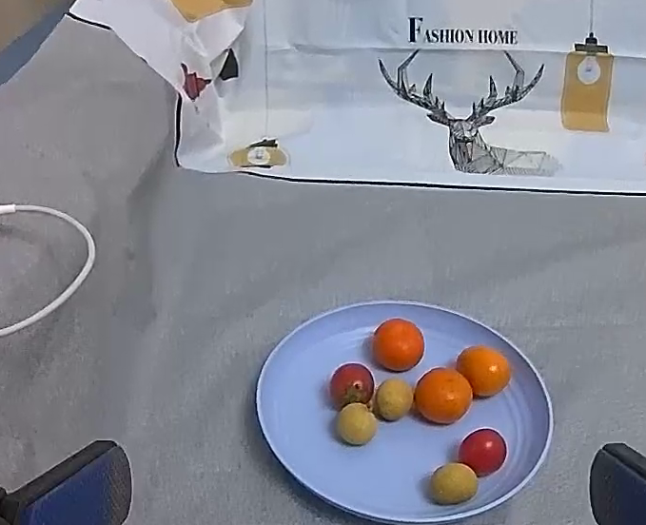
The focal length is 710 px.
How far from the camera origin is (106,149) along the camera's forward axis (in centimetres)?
51.6

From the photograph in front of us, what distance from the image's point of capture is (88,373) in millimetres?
432

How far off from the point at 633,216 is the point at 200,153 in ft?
1.486

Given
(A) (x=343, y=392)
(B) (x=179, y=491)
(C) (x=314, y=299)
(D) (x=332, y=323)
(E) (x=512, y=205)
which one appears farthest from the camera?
(E) (x=512, y=205)

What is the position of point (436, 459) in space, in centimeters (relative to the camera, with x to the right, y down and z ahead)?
(7.2, 12.7, 44.2)

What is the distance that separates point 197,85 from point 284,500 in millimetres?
475

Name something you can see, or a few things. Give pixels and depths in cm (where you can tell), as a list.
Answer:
- light blue plate (291, 461): 43.6 cm
- white charging cable (9, 331)
- printed deer-pattern sheet (577, 100): 80.0 cm

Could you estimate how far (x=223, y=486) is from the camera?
42.6 centimetres

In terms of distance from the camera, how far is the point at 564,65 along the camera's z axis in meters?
0.781

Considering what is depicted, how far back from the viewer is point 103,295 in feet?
1.544

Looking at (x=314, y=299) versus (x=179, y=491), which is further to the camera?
(x=314, y=299)

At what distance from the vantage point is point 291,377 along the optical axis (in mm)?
489

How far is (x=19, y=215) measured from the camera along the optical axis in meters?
0.402

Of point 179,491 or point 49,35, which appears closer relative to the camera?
point 179,491

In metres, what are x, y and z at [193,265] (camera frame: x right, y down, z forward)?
(-0.111, 0.003, 0.601)

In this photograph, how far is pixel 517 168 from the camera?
2.454ft

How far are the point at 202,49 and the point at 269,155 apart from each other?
0.136m

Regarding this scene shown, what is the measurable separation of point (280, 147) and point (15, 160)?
0.365m
